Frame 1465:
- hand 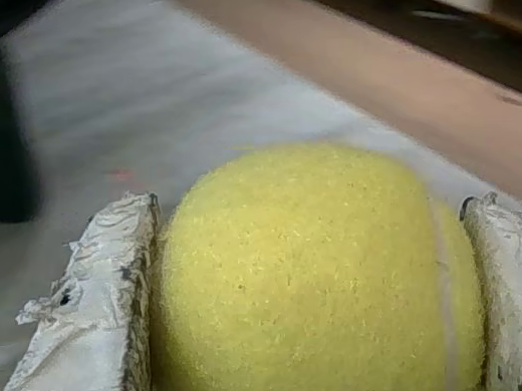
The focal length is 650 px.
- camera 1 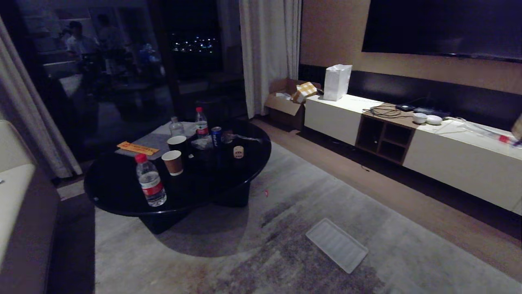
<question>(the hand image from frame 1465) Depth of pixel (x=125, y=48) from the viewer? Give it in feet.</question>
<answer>Roughly 5.6 ft.</answer>
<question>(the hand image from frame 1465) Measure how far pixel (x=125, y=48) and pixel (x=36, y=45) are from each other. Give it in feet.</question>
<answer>Roughly 0.8 ft.</answer>
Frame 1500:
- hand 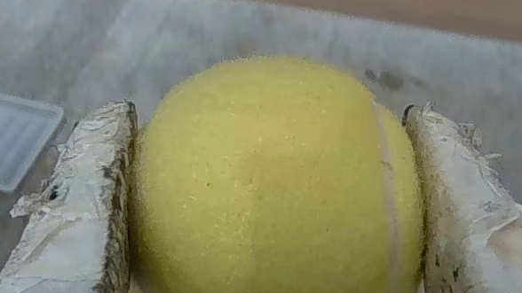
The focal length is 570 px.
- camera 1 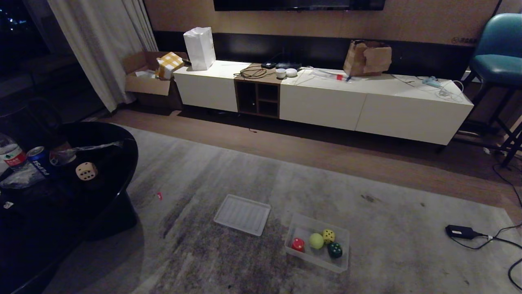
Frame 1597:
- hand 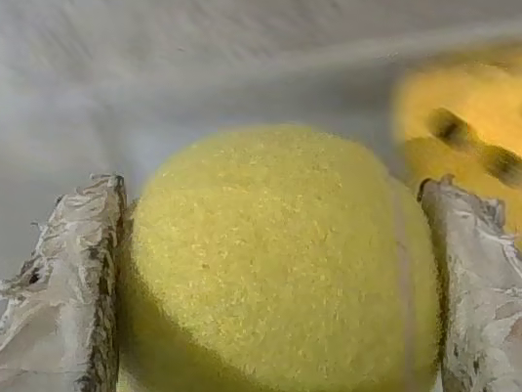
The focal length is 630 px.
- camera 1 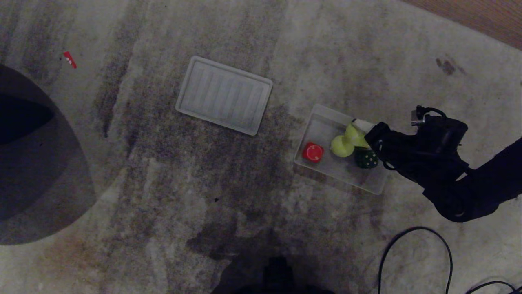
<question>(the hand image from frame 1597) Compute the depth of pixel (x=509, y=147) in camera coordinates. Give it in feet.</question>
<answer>Roughly 0.5 ft.</answer>
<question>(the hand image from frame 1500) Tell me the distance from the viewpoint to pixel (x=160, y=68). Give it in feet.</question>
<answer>Roughly 3.5 ft.</answer>
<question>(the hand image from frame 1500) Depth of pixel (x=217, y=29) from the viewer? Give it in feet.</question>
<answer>Roughly 3.7 ft.</answer>
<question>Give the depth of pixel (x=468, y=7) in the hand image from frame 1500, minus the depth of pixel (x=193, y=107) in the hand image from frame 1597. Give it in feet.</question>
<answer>2.9 ft.</answer>
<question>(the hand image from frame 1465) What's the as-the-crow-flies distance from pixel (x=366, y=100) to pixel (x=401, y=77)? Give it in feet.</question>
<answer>Roughly 0.4 ft.</answer>
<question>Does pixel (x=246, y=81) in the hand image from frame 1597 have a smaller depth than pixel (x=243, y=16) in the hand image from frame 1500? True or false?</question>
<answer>True.</answer>
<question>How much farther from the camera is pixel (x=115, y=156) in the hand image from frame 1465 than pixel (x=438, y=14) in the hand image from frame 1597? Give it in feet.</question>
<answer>3.7 ft.</answer>
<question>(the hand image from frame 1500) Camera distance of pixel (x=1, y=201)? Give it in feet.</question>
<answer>Roughly 2.9 ft.</answer>
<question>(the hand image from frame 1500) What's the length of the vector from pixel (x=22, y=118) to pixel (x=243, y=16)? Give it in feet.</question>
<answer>Roughly 1.5 ft.</answer>
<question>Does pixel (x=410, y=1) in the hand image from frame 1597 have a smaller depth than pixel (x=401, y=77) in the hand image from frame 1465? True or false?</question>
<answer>True.</answer>
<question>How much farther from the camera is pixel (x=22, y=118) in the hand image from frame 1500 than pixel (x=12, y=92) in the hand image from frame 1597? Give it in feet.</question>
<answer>2.3 ft.</answer>
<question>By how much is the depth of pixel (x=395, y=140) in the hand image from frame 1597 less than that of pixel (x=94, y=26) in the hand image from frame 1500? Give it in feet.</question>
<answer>3.0 ft.</answer>
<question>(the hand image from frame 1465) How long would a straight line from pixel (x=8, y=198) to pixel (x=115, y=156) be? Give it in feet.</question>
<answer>Roughly 0.8 ft.</answer>
